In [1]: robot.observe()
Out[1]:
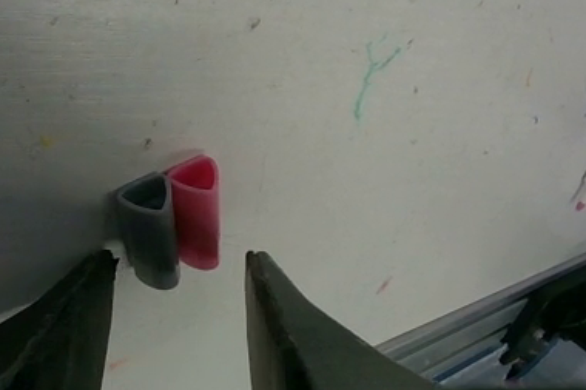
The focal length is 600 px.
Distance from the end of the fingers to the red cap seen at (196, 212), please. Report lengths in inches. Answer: 0.5 in.
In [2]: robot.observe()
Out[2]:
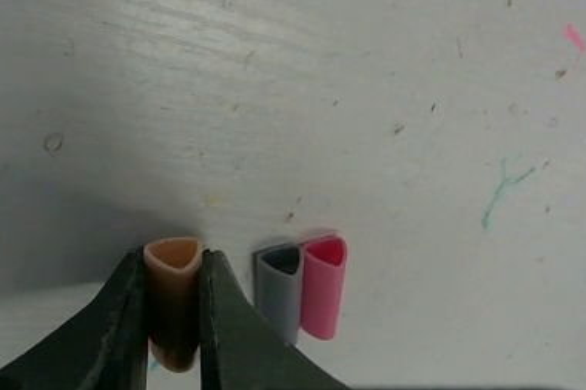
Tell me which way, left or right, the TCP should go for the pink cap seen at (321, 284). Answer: Right.
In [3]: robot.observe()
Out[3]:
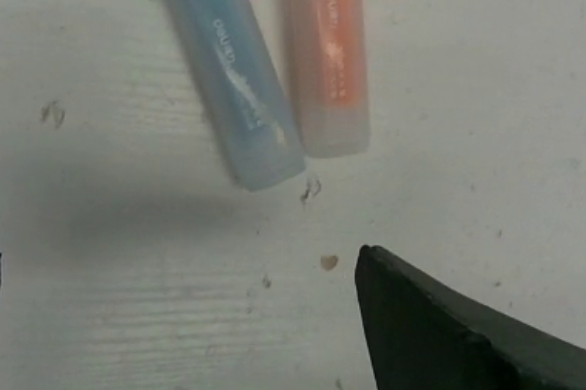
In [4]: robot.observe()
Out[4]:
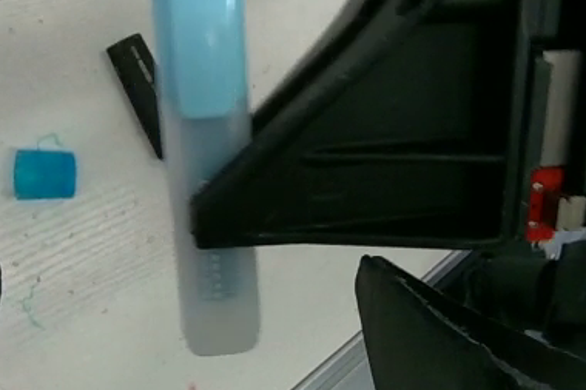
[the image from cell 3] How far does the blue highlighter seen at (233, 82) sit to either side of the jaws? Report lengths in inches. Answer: Right 0.5 in.
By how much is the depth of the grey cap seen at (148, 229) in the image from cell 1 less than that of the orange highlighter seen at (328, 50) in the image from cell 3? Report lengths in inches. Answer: 2.0 in.
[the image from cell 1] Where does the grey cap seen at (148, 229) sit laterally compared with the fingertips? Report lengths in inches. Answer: Left 0.3 in.
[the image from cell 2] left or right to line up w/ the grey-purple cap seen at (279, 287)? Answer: Right.
